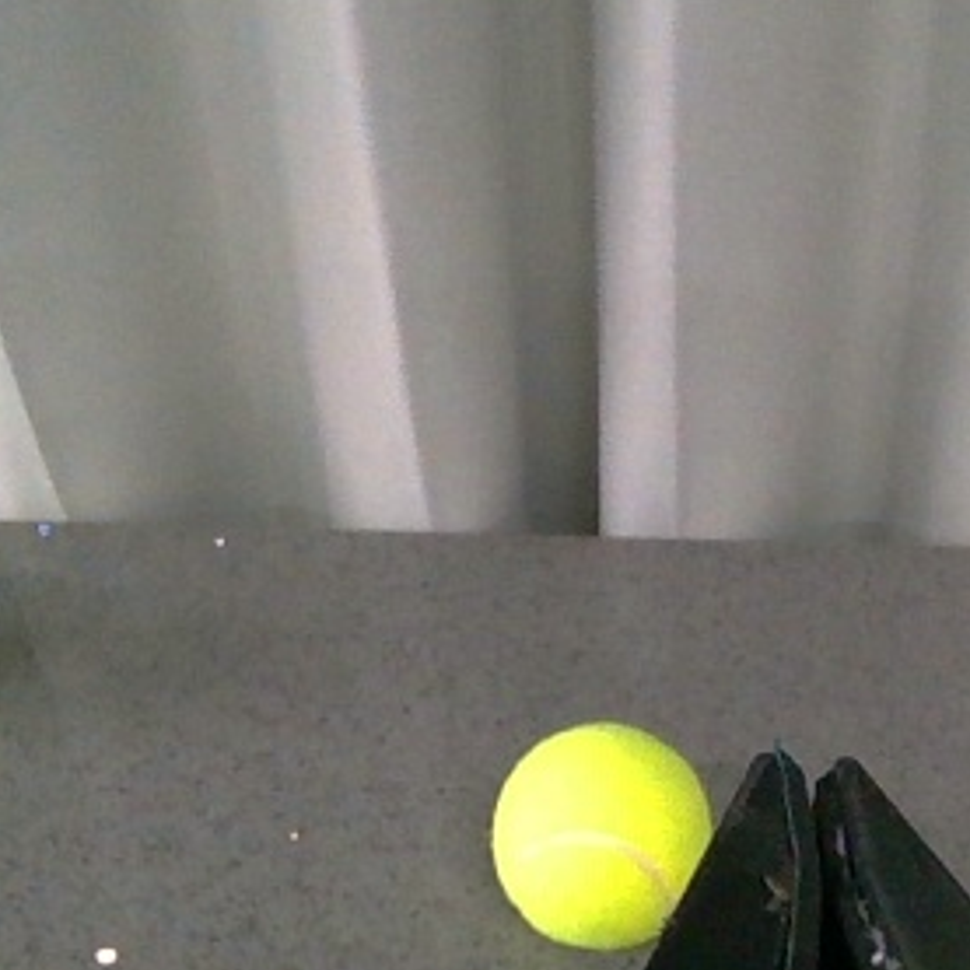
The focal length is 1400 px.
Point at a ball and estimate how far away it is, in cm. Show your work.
Pixel: (604, 824)
Endpoints: (547, 932), (647, 732)
Size in pixels = √((647 − 547)² + (932 − 732)²) = 224 px
True size ≈ 6.7 cm
Depth = focal length × true size ÷ size in pixels = 1400 × 6.7 ÷ 224 = 41.9 cm
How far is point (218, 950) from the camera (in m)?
0.442
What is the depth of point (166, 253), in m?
0.596
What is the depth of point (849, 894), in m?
0.083
